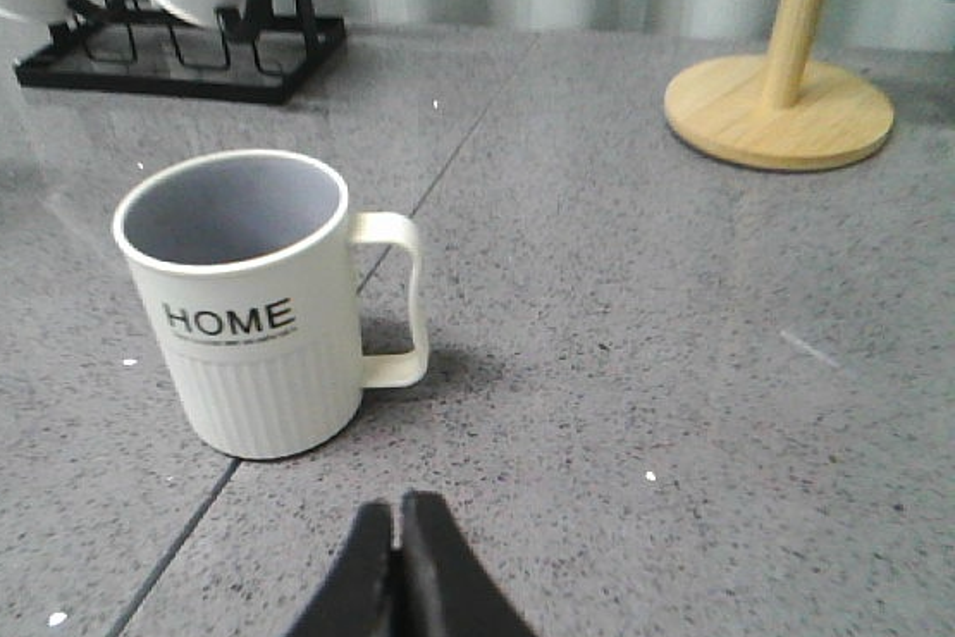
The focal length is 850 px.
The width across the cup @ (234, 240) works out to 10.0 centimetres.
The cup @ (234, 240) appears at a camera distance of 33.7 centimetres.
